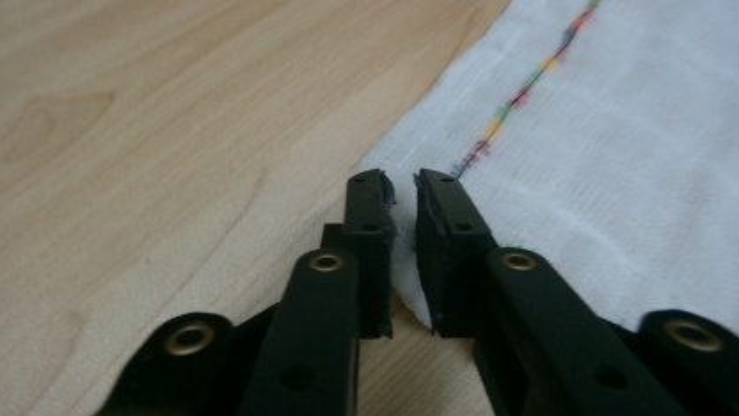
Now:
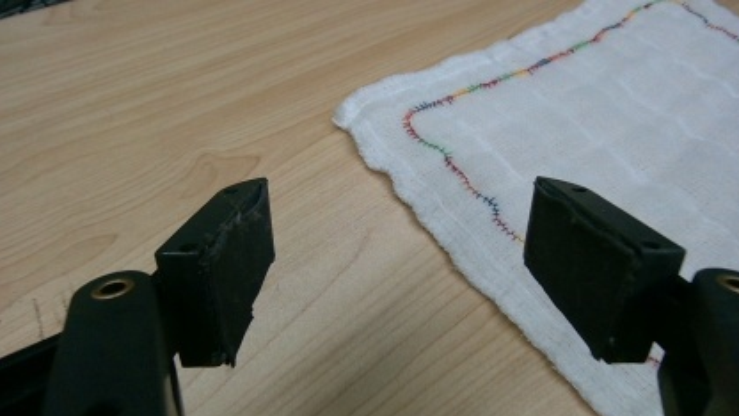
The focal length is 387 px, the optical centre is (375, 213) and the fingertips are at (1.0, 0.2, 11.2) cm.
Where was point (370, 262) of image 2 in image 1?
[268, 209]
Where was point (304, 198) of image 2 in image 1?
[177, 140]
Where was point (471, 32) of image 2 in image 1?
out of view
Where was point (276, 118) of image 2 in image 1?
[132, 41]
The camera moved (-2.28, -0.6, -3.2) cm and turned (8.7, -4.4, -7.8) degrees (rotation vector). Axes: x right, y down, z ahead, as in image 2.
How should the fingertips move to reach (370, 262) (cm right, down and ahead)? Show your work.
Same point in image 1: (268, 209)
Lens distortion: small
With the camera's turn undone = (268, 209) rotated by (-8.7, 4.4, 7.8) degrees = (296, 255)
Parallax in x = 296 - 370 = -74 px
Pixels from centre = 296 - 375 = -79 px
Depth = (focal length * move right - pixels from centre * move ahead) / parallax = (387 * (-2.28) - (-79) * (-3.2)) / (-74) = (-882.36 - 252.8) / (-74) = -1135.16 / (-74) = 15.3 cm
Right of the camera = (x - centre x) * depth / focal length = (370 - 375) * 15.3 / 387 = -0.2 cm
Down from the camera = (y - centre y) * depth / focal length = (262 - 213) * 15.3 / 387 = 1.9 cm
From the fingertips = (right, down, depth) - fingertips = (-0.2, 1.9, 15.3) - (1.0, 0.2, 11.2) = (-1.2, 1.7, 4.1) cm
Is that point where the fingertips would close? no
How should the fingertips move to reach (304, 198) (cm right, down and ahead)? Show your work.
Same point in image 1: (177, 140)
Lens distortion: small
With the camera's turn undone = (177, 140) rotated by (-8.7, 4.4, 7.8) degrees = (224, 178)
Parallax in x = 224 - 304 = -80 px
Pixels from centre = 224 - 375 = -151 px
Depth = (focal length * move right - pixels from centre * move ahead) / parallax = (387 * (-2.28) - (-151) * (-3.2)) / (-80) = (-882.36 - 483.2) / (-80) = -1365.56 / (-80) = 17.1 cm
Right of the camera = (x - centre x) * depth / focal length = (304 - 375) * 17.1 / 387 = -3.1 cm
Down from the camera = (y - centre y) * depth / focal length = (198 - 213) * 17.1 / 387 = -0.7 cm
From the fingertips = (right, down, depth) - fingertips = (-3.1, -0.7, 17.1) - (1.0, 0.2, 11.2) = (-4.1, -0.9, 5.9) cm
Is that point where the fingertips would close? no
